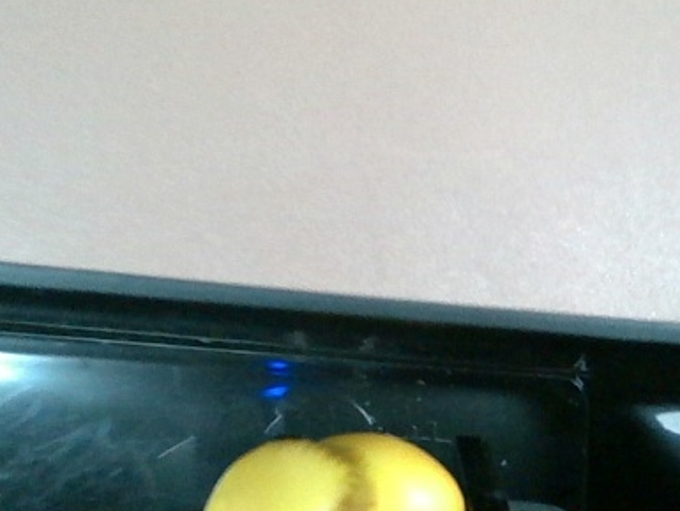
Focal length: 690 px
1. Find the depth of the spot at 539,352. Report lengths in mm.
197 millimeters
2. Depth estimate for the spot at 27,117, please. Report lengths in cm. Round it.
22 centimeters
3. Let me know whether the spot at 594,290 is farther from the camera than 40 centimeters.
no
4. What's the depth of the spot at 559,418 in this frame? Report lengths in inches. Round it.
8 inches
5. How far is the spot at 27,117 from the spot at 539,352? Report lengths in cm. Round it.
17 centimeters
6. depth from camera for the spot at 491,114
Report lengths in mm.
222 millimeters
